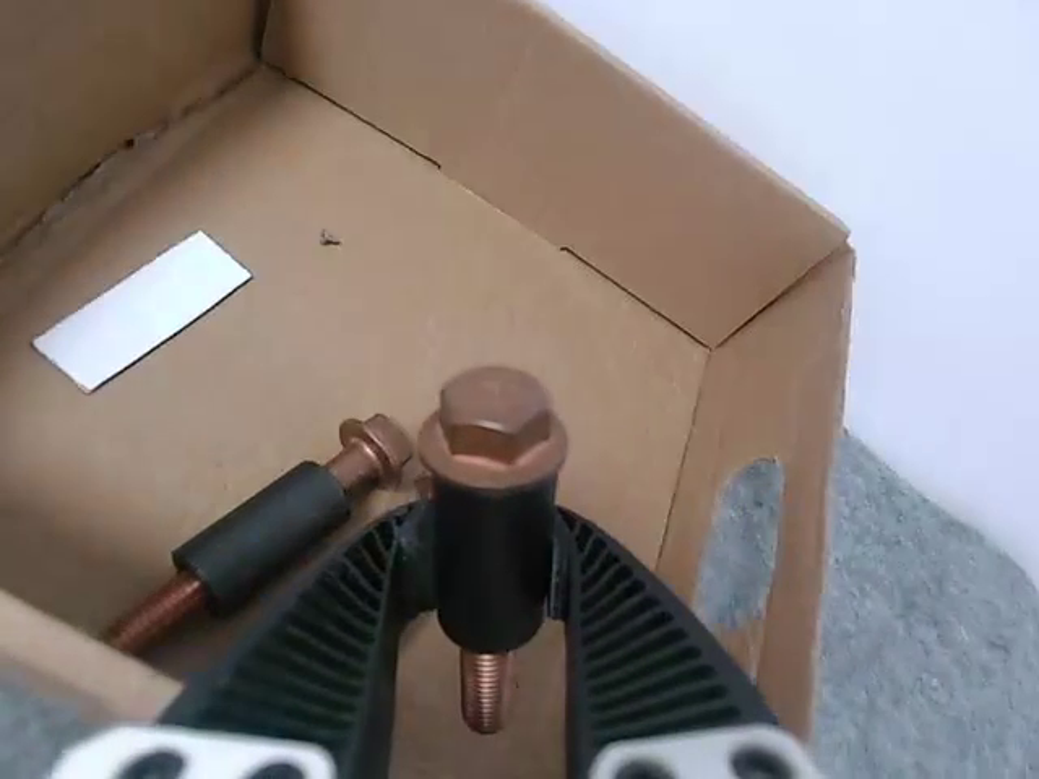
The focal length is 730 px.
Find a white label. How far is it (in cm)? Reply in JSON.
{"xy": [142, 309], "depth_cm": 17.6}
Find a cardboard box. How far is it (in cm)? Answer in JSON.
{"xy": [536, 129], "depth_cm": 22.2}
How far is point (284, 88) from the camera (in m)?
0.22
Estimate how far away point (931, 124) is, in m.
0.21
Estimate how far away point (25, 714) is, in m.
0.14
